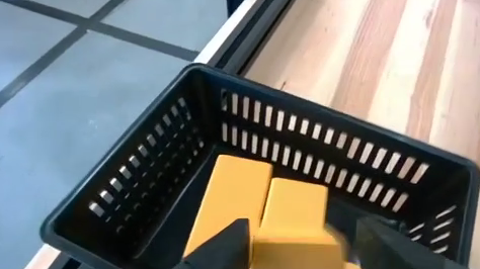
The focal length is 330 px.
Q: What's the sideways correction so the jaws line up with the block at pixel column 233, row 200?
A: left by 0.031 m
Q: How much approach distance remains between the fingertips and the block at pixel column 233, row 200?
A: about 0.046 m
